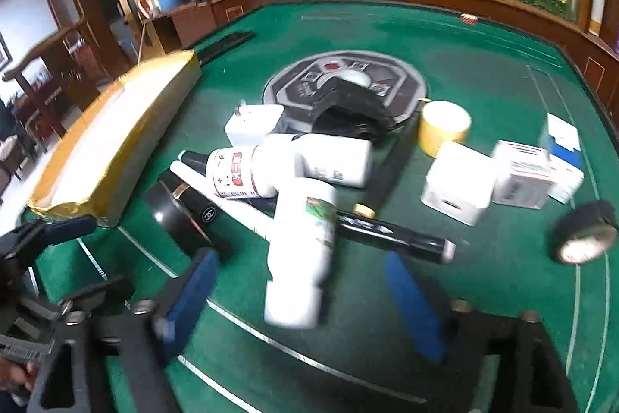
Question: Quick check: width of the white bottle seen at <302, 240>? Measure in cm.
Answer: 3.5 centimetres.

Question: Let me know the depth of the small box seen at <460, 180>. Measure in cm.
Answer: 16.2 centimetres.

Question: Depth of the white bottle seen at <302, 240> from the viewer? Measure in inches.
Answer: 5.5 inches.

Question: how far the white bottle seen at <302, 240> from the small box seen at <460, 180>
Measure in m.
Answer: 0.117 metres.

